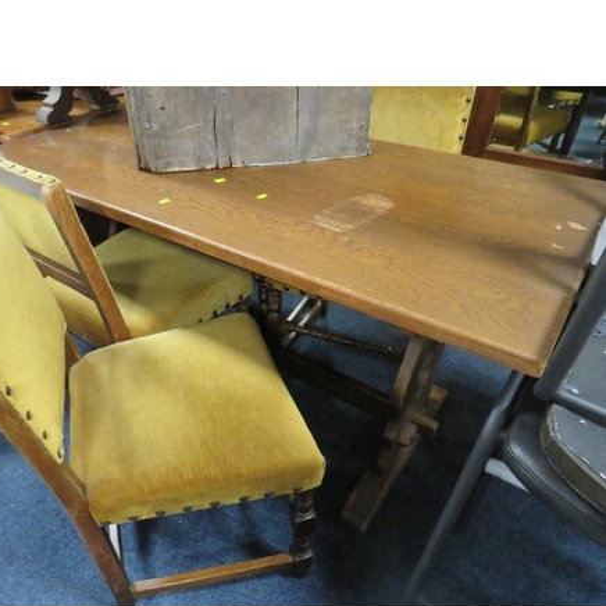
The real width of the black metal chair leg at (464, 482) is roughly 2.5 centimeters.
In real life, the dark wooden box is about 48.6 centimeters long.
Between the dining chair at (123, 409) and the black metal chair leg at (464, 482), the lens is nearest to the black metal chair leg.
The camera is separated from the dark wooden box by 125.5 centimeters.
